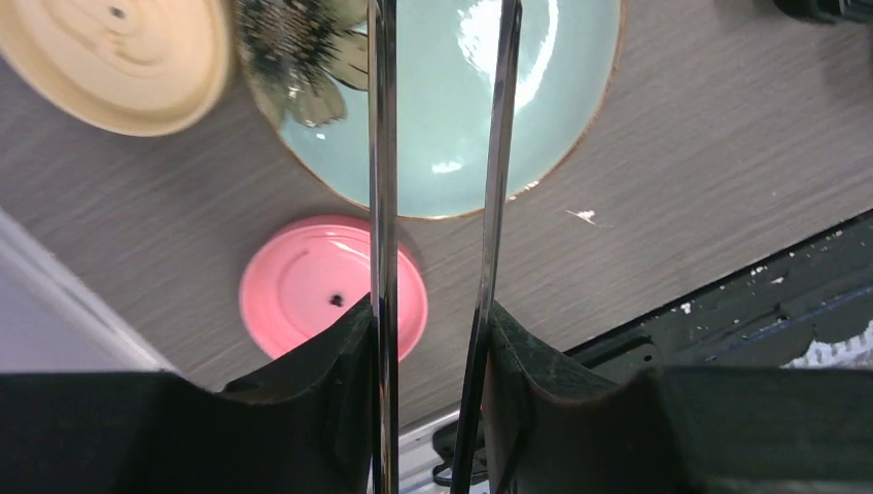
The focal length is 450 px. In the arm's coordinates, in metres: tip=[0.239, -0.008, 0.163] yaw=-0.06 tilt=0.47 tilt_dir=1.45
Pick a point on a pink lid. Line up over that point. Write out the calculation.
Pink lid: at (304, 283)
Spot straight below the gripper: (424, 195)
Offset right in the image ≈ -0.083 m
Offset up in the image ≈ -0.067 m
Image right, in the arm's axes = (cos(yaw), sin(yaw)) = (cos(-0.06), sin(-0.06)) = (0.998, -0.060)
Image up, in the arm's axes = (-sin(yaw), cos(yaw)) = (0.060, 0.998)
Move = offset right × image right + offset up × image up = -0.083 × (0.998, -0.060) + (-0.067) × (0.060, 0.998) = (-0.087, -0.062) m
Goal = tip + move = (0.239, -0.008) + (-0.087, -0.062) = (0.152, -0.070) m
Distance to move = √((-0.087)² + (-0.062)²) = 0.107 m
Lined up before moving (within 0.02 m)? 0.107 ≥ 0.02, so no
